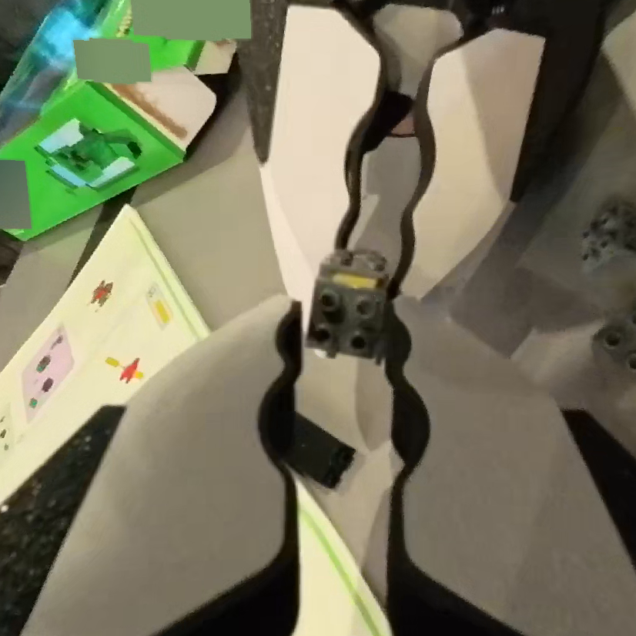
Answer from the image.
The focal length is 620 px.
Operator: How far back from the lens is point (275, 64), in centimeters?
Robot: Around 17 cm.
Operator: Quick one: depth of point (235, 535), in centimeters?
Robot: Around 7 cm.
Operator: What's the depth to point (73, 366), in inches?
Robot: Around 15 in.
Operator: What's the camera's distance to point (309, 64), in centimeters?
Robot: Around 17 cm.
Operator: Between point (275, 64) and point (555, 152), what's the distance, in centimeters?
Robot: Around 10 cm.
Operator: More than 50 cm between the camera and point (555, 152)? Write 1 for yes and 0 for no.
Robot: 0
